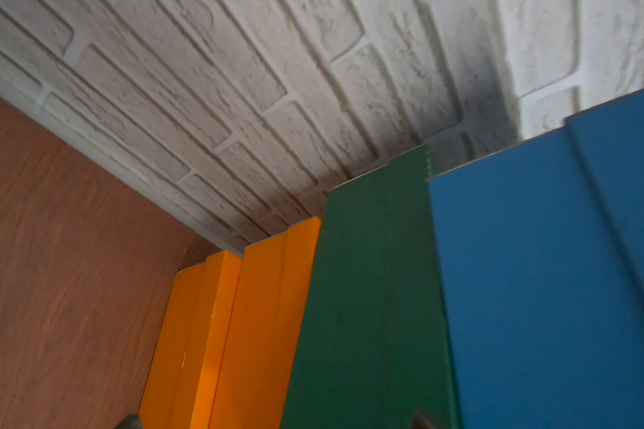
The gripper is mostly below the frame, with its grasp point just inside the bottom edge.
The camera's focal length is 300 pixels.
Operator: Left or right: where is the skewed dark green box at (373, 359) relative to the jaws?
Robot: right
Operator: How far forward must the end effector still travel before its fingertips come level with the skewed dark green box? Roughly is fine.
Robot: ~9 centimetres
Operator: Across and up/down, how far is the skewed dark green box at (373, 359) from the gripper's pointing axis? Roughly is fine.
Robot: right by 6 centimetres, down by 7 centimetres
